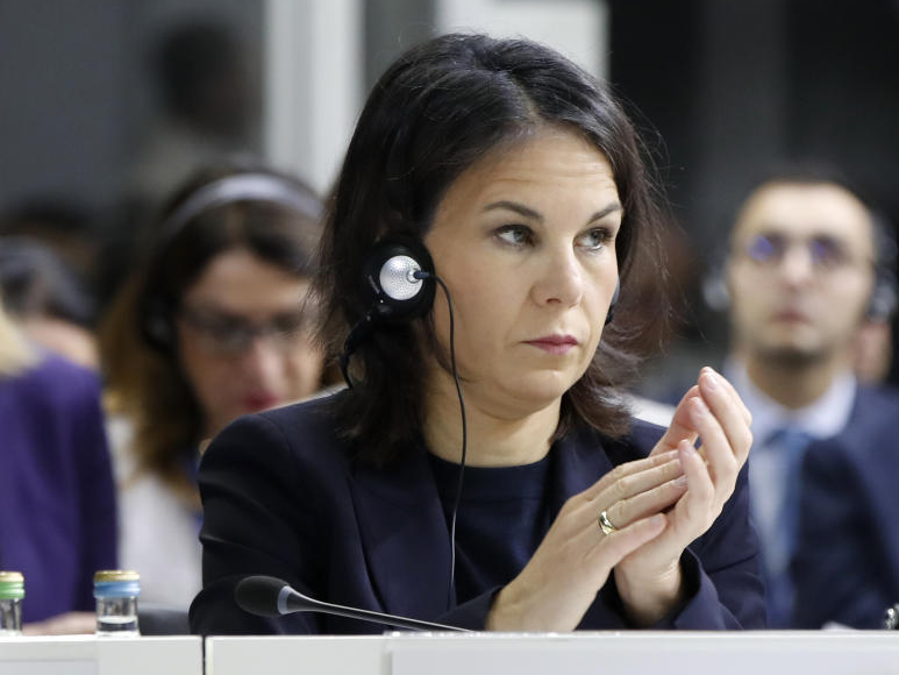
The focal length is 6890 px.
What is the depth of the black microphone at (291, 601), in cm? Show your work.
Edge pixels: (240, 608), (468, 629)
Real span across the view: about 17.5 cm
Span in pixels = sqrt((468 - 240)^2 + (629 - 608)^2) = 229 px
Depth = focal length * real span / span in pixels = 6890 * 17.5 / 229 = 526.5 cm
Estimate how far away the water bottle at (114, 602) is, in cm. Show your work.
Edge pixels: (117, 569), (117, 635)
Real span across the view: about 5.0 cm
Span in pixels = 635 - 569 = 66 px
Depth = focal length * real span / span in pixels = 6890 * 5.0 / 66 = 522.0 cm
